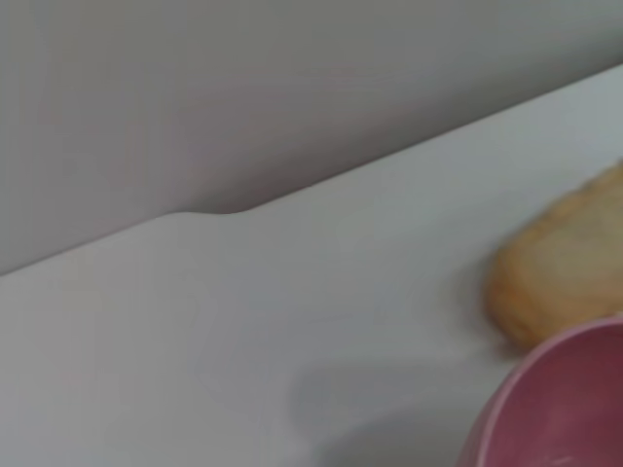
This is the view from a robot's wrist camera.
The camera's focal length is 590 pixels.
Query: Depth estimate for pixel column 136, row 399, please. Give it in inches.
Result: Maybe 12.7in.
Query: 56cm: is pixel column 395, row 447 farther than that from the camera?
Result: No
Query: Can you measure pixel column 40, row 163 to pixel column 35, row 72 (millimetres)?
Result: approx 58mm
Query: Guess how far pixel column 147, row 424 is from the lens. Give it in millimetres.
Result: Pixel column 147, row 424 sits about 313mm away.
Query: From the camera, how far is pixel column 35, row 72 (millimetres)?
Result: I'd estimate 286mm.
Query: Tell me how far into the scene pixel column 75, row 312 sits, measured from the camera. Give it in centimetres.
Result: It's roughly 36.2cm from the lens.
